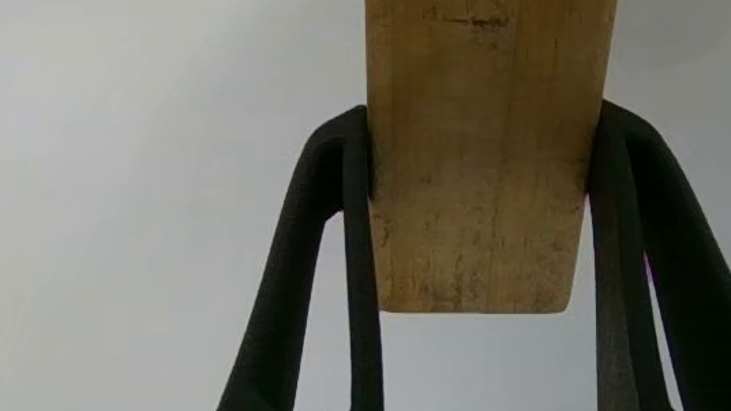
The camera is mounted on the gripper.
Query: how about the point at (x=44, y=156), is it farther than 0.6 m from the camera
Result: No
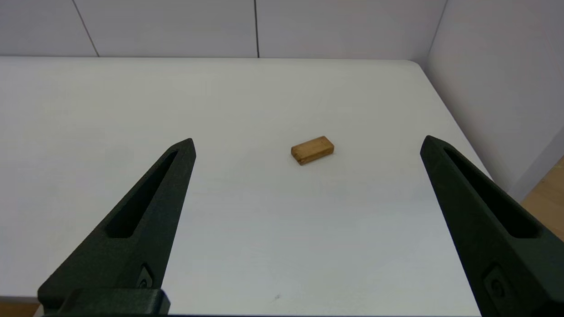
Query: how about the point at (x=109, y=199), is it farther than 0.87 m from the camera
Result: No
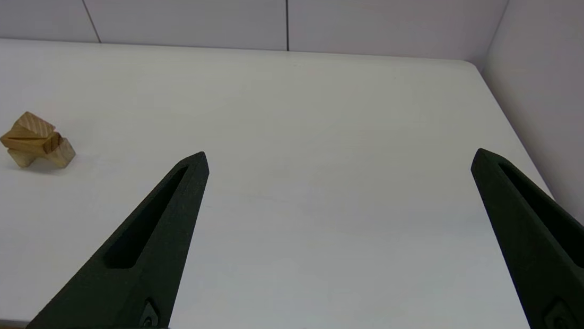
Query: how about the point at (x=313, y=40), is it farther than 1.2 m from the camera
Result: No
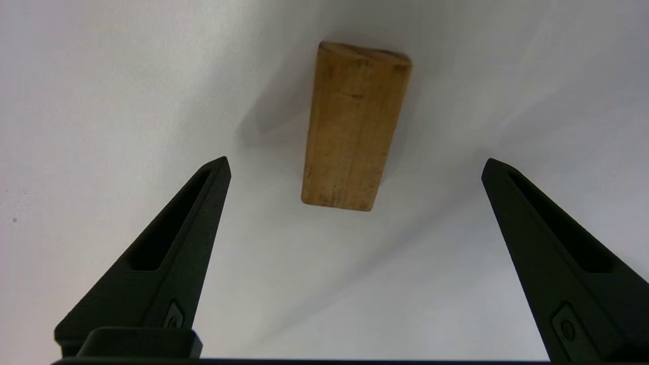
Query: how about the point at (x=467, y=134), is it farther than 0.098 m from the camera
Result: Yes
